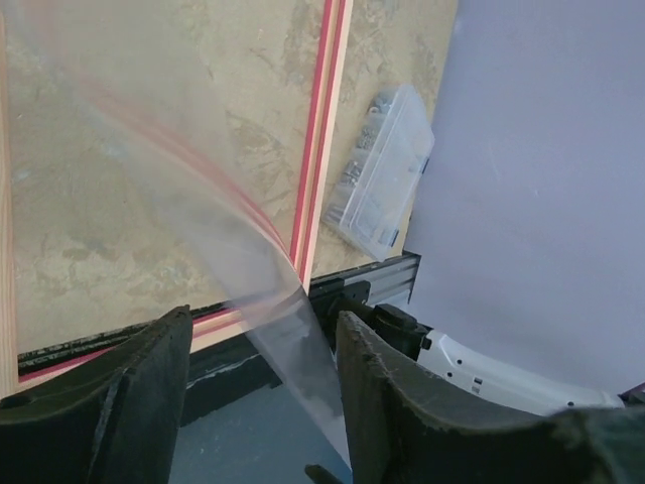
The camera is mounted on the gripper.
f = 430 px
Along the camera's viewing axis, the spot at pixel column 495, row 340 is 30.9in out.
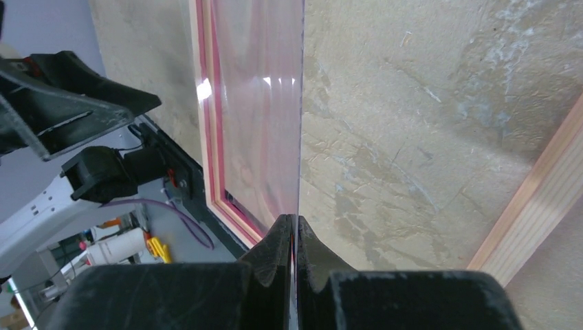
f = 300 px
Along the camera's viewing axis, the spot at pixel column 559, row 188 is 5.6in out.
